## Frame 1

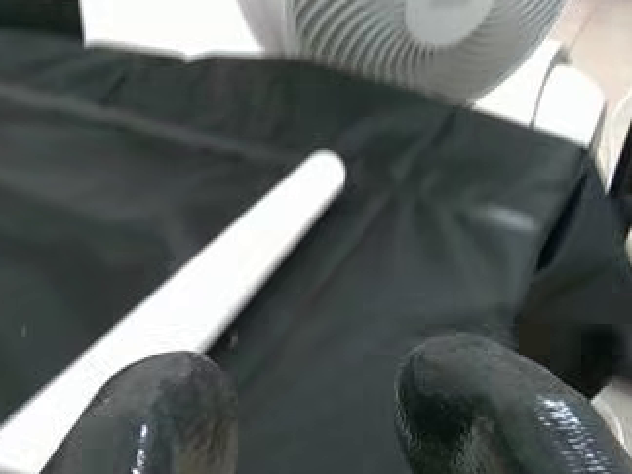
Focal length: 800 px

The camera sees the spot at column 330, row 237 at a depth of 42.7 cm.
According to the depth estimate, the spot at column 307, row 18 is 63.2 cm from the camera.
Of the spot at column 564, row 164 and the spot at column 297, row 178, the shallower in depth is the spot at column 297, row 178.
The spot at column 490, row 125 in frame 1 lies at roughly 59.0 cm from the camera.
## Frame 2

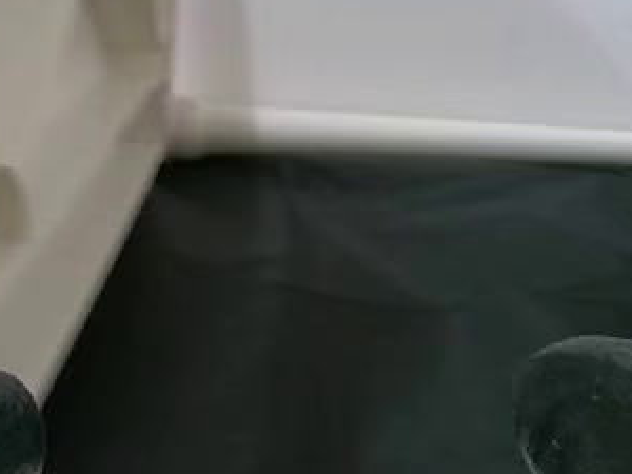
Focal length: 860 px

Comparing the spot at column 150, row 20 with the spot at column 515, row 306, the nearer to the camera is the spot at column 515, row 306.
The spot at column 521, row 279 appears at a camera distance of 40.9 cm.
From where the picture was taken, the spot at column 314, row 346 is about 33.2 cm away.
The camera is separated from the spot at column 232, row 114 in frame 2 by 68.3 cm.
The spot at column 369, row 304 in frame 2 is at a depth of 37.3 cm.
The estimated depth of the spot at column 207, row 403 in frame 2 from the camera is 28.3 cm.
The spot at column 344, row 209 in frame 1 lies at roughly 45.5 cm from the camera.
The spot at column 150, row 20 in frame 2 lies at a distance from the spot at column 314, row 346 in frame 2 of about 28.9 cm.
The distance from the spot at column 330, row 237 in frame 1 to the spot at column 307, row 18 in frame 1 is 26.5 cm.
